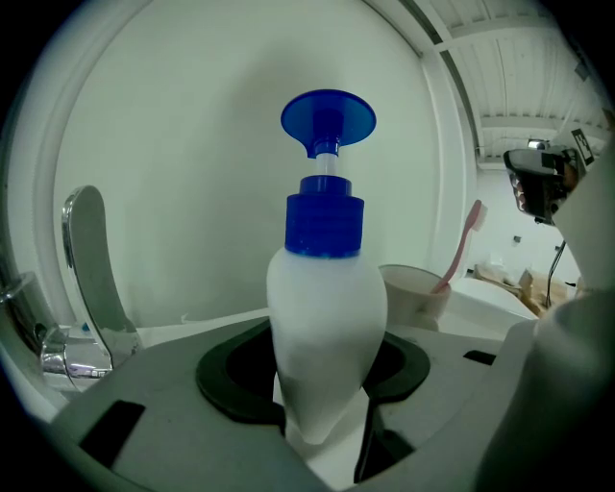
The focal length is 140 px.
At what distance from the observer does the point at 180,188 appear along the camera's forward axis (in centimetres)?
18.1

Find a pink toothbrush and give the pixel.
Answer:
(462, 244)

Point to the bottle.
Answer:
[325,298]

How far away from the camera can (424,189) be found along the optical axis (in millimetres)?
561

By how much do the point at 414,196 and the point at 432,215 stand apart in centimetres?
29.8

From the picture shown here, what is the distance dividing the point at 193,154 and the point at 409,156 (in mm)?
687

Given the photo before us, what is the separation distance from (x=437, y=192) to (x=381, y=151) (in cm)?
62.4

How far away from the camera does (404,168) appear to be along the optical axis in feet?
1.483

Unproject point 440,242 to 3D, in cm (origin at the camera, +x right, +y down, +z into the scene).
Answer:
(86.1, -2.1, 76.0)

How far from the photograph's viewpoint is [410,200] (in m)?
0.514

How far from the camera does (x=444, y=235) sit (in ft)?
2.429

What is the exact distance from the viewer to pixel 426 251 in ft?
2.368

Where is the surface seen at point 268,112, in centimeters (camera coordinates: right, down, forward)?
(-7.7, -25.4, 21.4)

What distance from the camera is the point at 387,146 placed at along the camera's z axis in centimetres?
39.0

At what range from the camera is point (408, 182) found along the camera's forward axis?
483 mm
